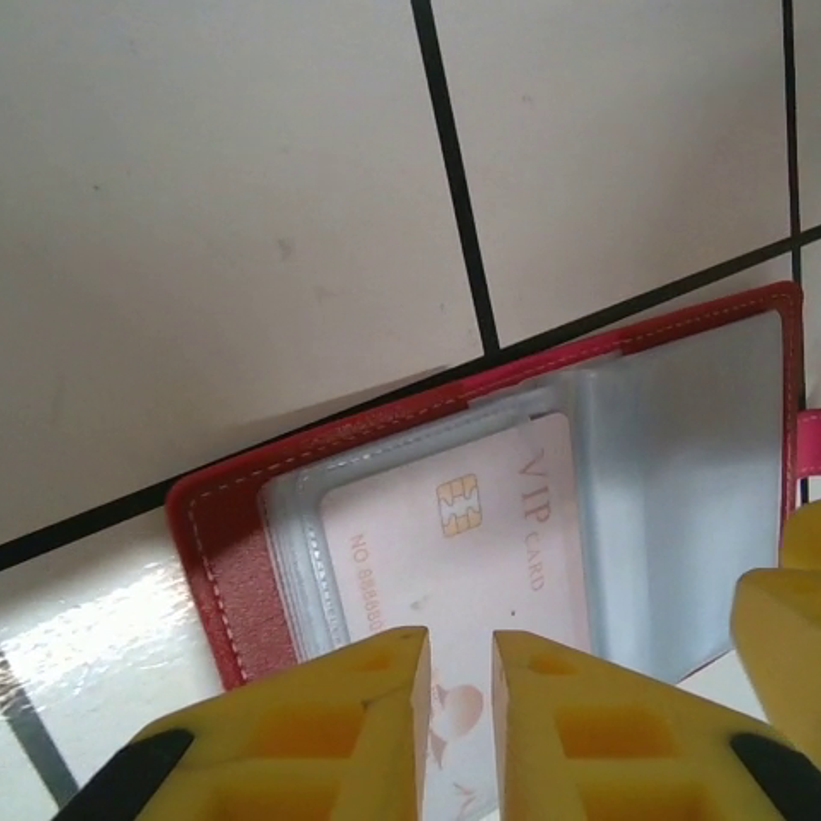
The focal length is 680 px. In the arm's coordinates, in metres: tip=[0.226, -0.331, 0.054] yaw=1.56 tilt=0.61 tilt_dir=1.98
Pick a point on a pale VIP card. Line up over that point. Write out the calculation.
Pale VIP card: pixel (455, 529)
Where the gripper would land: (358, 568)
Gap right in the picture: about 0.020 m
Gap up in the picture: about 0.003 m
Picture right, in the arm's axes = (cos(yaw), sin(yaw)) = (cos(1.56), sin(1.56)) = (0.011, 1.000)
Picture up, in the arm's axes = (-sin(yaw), cos(yaw)) = (-1.000, 0.011)
Move = gap right * picture right + gap up * picture up = 0.020 * (0.011, 1.000) + 0.003 * (-1.000, 0.011) = (-0.003, 0.020) m
Target = tip + move = (0.226, -0.331) + (-0.003, 0.020) = (0.223, -0.311) m
Length of the move = sqrt((-0.003)^2 + 0.020^2) = 0.02022 m
Lined up before moving (within 0.02 m)? 0.02022 >= 0.02, so no
